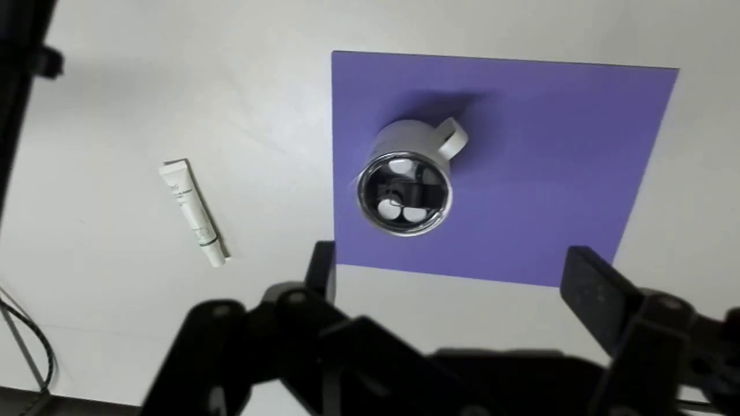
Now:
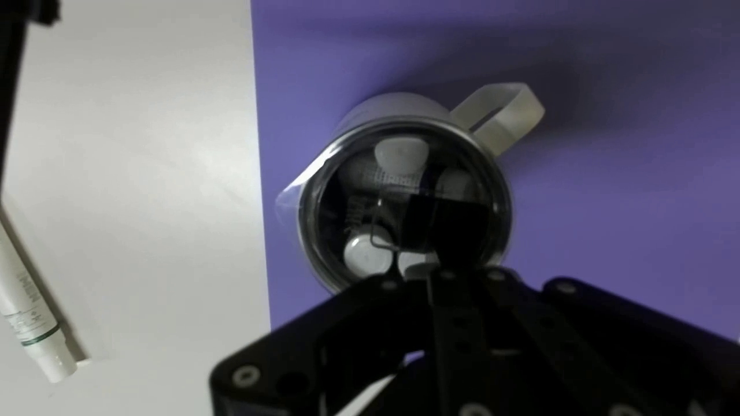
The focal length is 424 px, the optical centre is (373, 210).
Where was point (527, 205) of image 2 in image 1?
[481, 181]
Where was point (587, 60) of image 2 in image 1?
[514, 104]
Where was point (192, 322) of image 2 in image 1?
[290, 239]
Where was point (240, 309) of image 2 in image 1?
[317, 233]
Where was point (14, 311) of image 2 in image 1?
[197, 227]
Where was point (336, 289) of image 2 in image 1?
[371, 222]
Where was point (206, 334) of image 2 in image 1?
[297, 246]
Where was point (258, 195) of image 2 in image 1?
[330, 170]
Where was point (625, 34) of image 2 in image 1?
[535, 91]
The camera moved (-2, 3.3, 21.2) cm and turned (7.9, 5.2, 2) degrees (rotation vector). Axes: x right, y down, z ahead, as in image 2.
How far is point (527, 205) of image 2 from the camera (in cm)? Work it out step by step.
Same point in image 1: (481, 181)
Lens distortion: small
With the camera's turn undone = (481, 181) rotated by (-7.9, -5.2, -2) degrees = (441, 237)
Shift in x = 441 - 527 = -86 px
Pixels from centre = 441 - 373 = 68 px
Depth = (focal length * move right - pixels from centre * move ahead) / shift = (424 * (-2) - 68 * 21.2) / (-86) = (-848 - 1441.6) / (-86) = -2289.6 / (-86) = 26.6 cm
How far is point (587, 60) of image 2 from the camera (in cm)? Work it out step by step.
Same point in image 1: (514, 104)
Lens distortion: small
With the camera's turn undone = (514, 104) rotated by (-7.9, -5.2, -2) degrees = (467, 162)
Shift in x = 467 - 587 = -120 px
Pixels from centre = 467 - 373 = 94 px
Depth = (focal length * move right - pixels from centre * move ahead) / shift = (424 * (-2) - 94 * 21.2) / (-120) = (-848 - 1992.8) / (-120) = -2840.8 / (-120) = 23.7 cm
